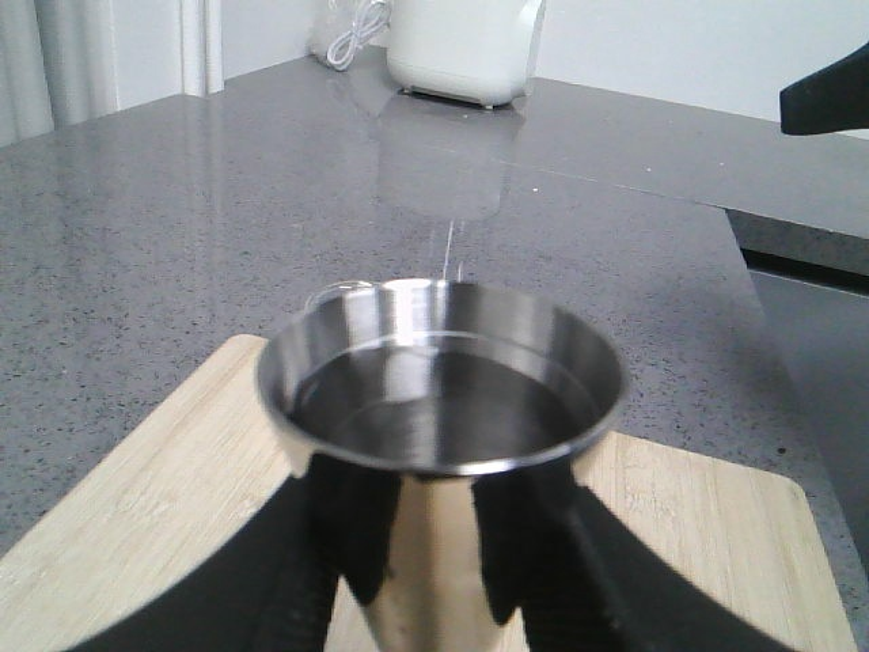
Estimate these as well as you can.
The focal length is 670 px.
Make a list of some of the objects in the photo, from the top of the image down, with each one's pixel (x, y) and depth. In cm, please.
1. white kitchen appliance: [484, 52], 90.2 cm
2. wooden cutting board: [201, 465], 26.2 cm

